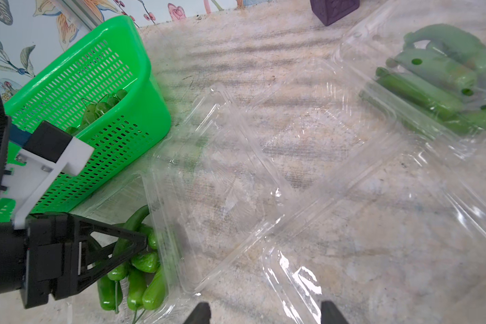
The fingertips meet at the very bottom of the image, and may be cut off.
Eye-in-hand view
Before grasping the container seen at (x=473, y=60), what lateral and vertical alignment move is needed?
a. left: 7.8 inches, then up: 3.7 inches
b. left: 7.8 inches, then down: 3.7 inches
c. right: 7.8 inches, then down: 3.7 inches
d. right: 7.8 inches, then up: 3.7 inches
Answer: d
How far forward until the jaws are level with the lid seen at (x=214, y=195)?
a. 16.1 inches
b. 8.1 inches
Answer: b
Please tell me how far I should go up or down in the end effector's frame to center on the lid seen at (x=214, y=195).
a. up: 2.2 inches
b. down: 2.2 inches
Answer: b
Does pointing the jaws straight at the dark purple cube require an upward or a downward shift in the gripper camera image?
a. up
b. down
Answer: a
